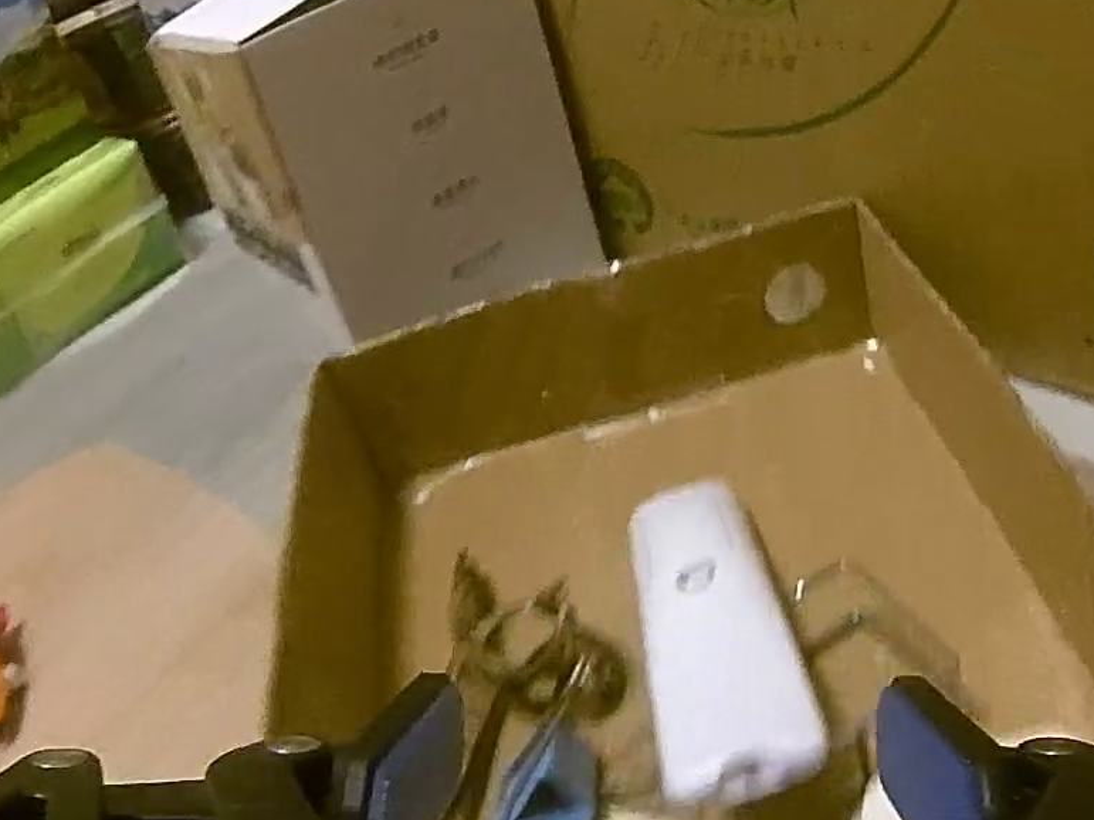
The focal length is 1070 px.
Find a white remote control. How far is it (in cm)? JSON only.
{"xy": [724, 647], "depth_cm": 26.7}
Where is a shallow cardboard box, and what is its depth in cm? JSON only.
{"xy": [972, 370], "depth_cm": 30.8}
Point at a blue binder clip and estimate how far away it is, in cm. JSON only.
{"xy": [554, 796], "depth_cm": 26.6}
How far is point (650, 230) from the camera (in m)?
0.48
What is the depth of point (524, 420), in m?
0.41
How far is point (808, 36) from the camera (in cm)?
35.0
